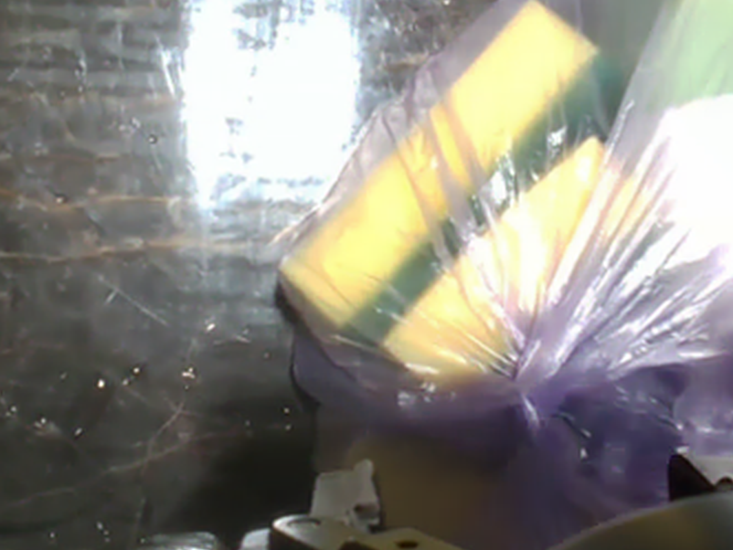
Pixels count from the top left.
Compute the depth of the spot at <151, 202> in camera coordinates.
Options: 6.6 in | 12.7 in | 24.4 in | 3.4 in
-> 12.7 in
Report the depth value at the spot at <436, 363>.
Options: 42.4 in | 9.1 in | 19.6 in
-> 9.1 in
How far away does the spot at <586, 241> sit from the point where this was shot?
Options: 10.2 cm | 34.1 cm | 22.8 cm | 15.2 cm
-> 22.8 cm
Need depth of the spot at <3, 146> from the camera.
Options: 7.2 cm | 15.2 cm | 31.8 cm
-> 31.8 cm
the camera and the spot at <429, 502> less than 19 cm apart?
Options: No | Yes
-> No
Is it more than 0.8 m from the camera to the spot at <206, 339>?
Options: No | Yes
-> No
